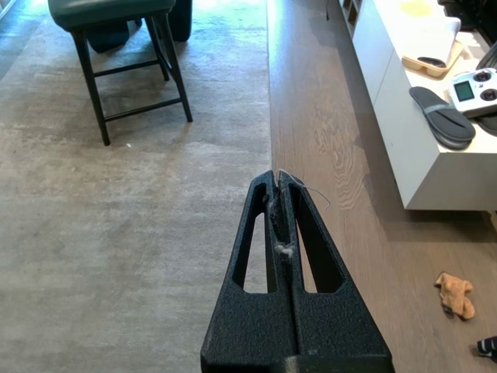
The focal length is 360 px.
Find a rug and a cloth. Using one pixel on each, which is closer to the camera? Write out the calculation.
Rug: at (87, 219), depth ≈ 138.4 cm
Cloth: at (455, 287), depth ≈ 115.2 cm
Compare the depths: 115.2 < 138.4
Closer to the camera: cloth
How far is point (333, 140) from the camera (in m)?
1.653
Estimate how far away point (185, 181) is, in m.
1.498
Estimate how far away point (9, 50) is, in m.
2.112
